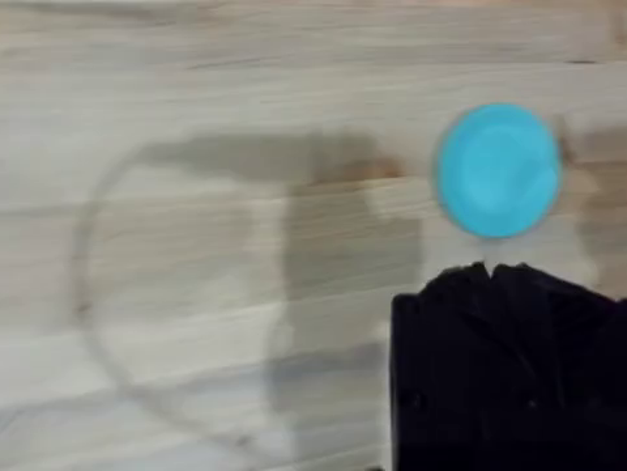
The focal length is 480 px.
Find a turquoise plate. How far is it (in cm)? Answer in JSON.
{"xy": [498, 170], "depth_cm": 41.9}
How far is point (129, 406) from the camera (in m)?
0.363
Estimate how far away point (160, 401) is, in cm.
36.9
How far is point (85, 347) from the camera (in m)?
0.352
